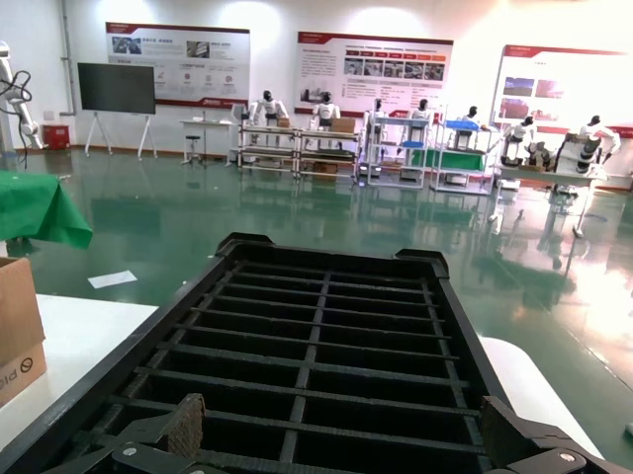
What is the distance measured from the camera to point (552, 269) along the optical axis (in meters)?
3.40

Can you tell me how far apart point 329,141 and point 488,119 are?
2867 millimetres

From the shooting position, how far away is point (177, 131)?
25.406 feet

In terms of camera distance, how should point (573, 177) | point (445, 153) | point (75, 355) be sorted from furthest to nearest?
point (445, 153) > point (573, 177) > point (75, 355)

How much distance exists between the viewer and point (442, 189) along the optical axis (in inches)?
266.83

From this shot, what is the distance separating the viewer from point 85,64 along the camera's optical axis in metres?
7.25

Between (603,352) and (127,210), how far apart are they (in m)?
4.37

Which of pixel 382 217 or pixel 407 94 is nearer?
pixel 382 217

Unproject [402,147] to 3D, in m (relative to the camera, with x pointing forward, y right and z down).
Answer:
(6.725, 1.448, -1.599)

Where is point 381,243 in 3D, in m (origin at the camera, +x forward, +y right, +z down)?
(3.737, 0.602, 0.037)

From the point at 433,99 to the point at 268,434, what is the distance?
7515 mm

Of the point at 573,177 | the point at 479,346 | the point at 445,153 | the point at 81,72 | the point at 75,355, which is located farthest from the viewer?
the point at 81,72

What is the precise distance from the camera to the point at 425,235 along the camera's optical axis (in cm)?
413.6

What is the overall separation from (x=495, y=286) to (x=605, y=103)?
18.324 feet

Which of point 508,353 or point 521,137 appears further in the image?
point 521,137

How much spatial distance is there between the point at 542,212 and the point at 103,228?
587.0 cm

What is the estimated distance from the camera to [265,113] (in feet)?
23.82

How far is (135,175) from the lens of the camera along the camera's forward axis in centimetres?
643.6

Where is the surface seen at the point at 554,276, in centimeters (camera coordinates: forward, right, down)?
(321.3, 197.1, 30.5)

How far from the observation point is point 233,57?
23.824 feet

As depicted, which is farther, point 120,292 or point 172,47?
point 172,47

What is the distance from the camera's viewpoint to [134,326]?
650 mm

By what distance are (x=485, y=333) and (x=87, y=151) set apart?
8.48 metres
